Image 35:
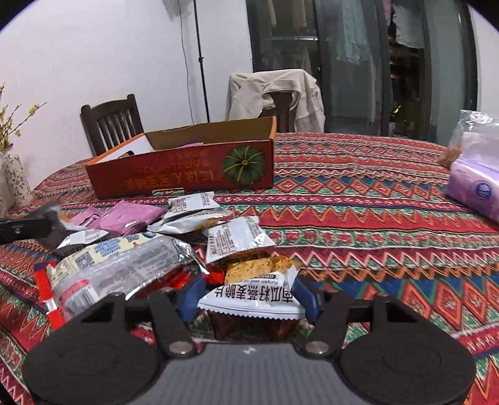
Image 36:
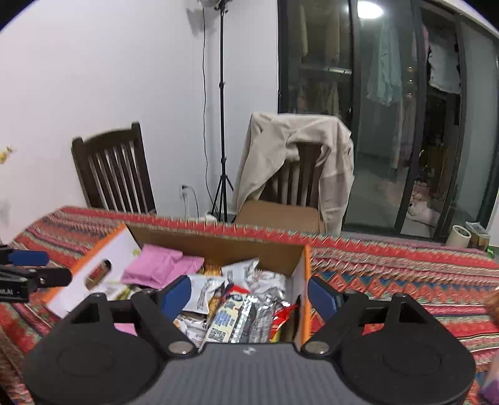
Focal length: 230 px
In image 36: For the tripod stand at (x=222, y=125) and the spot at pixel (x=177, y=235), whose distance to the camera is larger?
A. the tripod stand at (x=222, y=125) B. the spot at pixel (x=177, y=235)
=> A
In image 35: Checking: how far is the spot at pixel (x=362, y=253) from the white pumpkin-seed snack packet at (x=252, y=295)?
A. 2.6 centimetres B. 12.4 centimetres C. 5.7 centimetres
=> B
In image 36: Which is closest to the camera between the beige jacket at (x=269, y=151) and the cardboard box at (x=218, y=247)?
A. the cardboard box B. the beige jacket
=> A
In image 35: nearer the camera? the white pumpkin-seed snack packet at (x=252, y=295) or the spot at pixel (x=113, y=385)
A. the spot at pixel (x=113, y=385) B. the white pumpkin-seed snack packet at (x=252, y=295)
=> A
